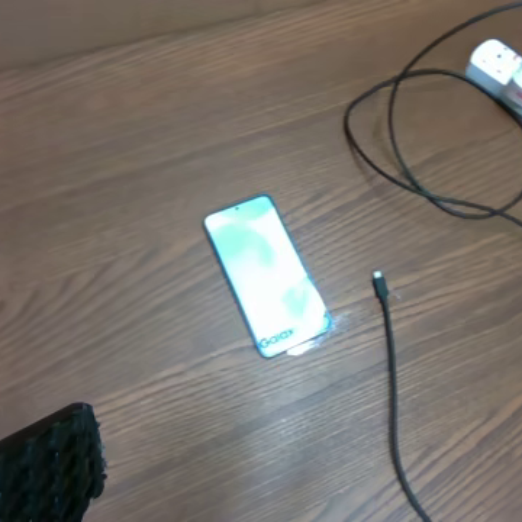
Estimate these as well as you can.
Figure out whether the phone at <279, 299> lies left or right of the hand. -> Left.
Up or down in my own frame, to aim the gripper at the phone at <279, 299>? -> Down.
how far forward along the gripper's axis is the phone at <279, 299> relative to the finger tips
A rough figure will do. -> 33 cm.
